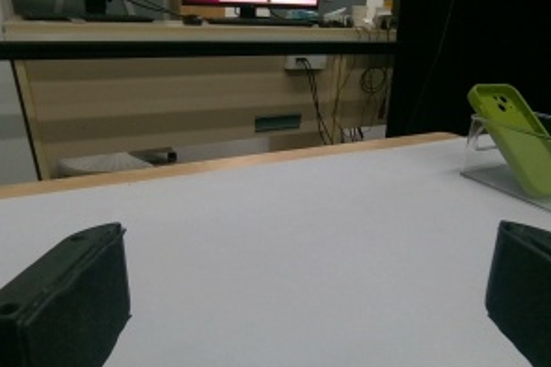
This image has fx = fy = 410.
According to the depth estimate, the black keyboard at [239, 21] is 166.6 centimetres from the camera.
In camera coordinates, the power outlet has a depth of 161.8 centimetres.
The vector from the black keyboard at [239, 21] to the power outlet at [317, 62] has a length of 37.2 centimetres.
